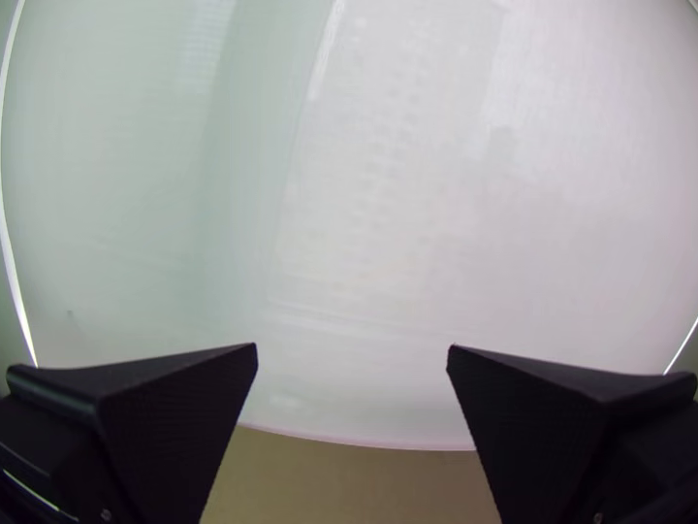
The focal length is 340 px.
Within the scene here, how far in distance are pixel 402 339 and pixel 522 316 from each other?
0.733 feet

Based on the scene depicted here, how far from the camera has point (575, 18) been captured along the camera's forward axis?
0.32m

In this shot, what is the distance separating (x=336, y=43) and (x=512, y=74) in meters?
0.24

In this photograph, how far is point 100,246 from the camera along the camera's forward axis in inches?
16.70

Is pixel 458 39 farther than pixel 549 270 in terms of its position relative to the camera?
No

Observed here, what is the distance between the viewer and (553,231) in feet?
1.56

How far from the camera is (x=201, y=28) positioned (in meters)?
0.32

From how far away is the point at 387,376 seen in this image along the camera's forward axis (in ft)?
1.86

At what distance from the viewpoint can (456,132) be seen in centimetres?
40.7

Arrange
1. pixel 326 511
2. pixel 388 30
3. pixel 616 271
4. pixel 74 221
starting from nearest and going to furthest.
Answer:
pixel 388 30
pixel 74 221
pixel 326 511
pixel 616 271

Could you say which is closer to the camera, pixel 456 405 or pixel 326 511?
pixel 326 511

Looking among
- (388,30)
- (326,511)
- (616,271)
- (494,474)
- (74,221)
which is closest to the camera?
(494,474)

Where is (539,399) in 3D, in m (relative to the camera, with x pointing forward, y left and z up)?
(0.057, -0.040, -0.029)

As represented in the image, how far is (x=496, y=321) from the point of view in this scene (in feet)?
1.76

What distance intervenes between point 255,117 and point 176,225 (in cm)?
18.5

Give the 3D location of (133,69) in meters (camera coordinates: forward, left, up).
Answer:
(0.323, 0.289, 0.259)

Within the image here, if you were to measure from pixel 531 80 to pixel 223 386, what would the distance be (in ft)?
1.67

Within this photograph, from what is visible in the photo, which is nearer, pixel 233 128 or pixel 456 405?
pixel 233 128

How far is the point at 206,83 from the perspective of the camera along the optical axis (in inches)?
13.82

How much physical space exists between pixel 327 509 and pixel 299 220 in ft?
1.58

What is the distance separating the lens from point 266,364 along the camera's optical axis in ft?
1.77

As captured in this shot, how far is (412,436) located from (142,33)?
2.829ft

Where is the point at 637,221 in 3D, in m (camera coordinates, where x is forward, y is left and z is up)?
(0.477, -0.570, 0.083)
